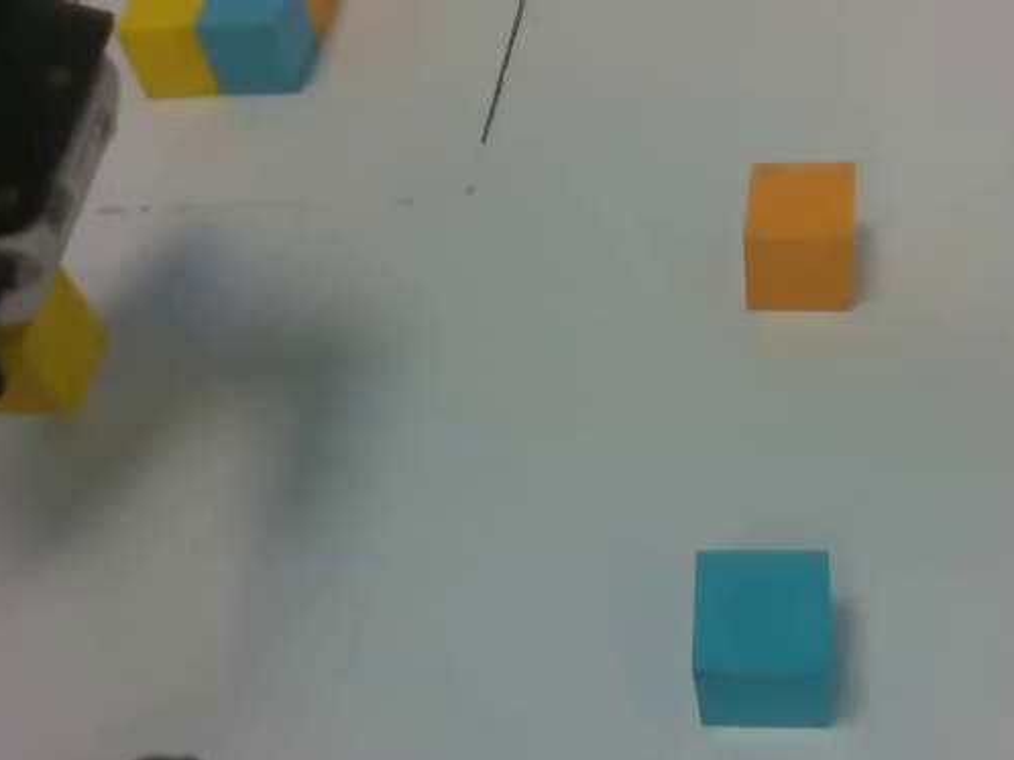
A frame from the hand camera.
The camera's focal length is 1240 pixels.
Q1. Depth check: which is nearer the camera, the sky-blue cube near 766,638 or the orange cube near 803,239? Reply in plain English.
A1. The sky-blue cube is closer to the camera.

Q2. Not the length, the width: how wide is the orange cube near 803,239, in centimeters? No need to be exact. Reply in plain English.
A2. I'd put it at 4 cm.

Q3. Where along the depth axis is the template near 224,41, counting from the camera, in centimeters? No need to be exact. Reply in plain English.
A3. Depth: 58 cm.

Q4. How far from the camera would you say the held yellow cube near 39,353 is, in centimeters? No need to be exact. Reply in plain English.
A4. Depth: 40 cm.

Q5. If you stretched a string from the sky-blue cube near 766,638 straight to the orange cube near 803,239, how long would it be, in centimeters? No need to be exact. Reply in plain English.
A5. About 17 cm.

